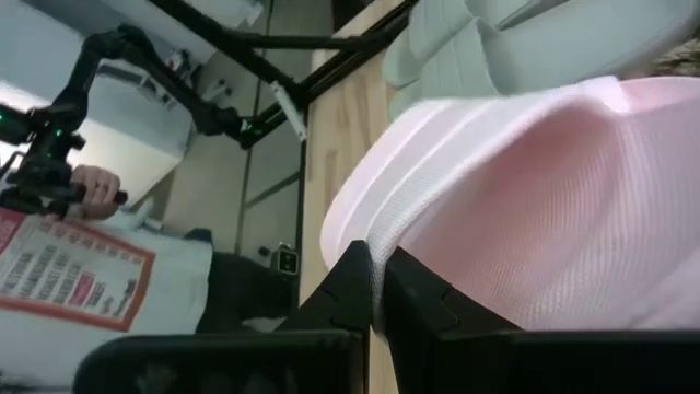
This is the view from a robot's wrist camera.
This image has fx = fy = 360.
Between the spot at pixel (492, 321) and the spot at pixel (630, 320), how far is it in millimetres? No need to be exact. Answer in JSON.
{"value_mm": 129}

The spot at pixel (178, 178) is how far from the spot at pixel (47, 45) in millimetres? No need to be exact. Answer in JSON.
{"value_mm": 1689}

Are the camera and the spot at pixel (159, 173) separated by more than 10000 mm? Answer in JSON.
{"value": false}

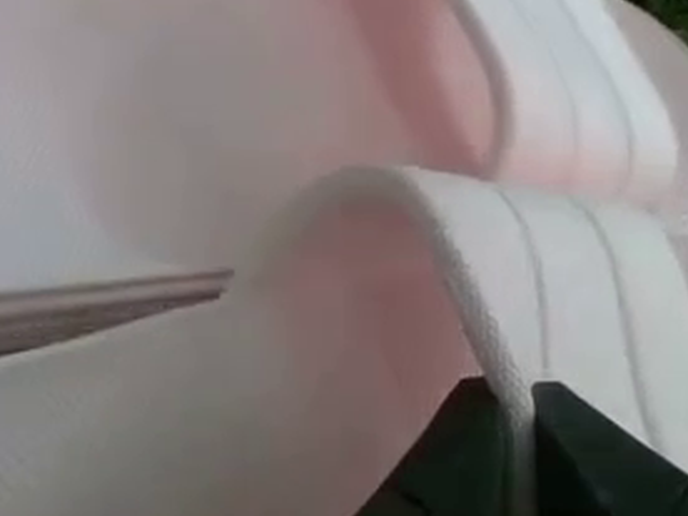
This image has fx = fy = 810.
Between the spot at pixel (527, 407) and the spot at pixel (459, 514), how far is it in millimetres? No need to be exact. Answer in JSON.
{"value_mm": 29}

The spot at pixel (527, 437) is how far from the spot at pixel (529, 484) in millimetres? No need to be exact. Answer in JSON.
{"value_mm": 6}

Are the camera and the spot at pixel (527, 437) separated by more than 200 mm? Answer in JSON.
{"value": false}

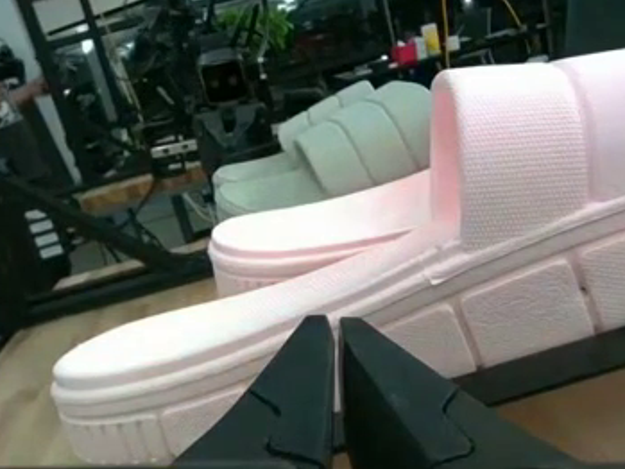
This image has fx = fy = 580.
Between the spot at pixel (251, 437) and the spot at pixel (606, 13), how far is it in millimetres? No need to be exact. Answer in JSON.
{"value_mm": 3464}

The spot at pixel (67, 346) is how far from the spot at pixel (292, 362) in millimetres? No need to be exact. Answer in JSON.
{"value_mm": 657}

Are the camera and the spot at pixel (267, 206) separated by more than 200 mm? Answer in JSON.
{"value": true}

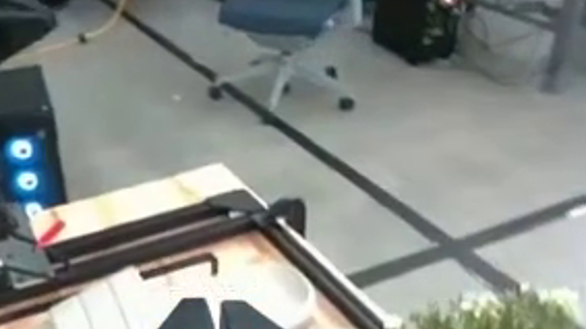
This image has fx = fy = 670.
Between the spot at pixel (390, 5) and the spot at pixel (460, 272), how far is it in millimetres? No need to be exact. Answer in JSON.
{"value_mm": 2069}

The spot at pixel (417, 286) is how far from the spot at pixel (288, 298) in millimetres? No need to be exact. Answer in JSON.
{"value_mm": 1717}

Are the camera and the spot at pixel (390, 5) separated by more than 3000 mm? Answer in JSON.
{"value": true}

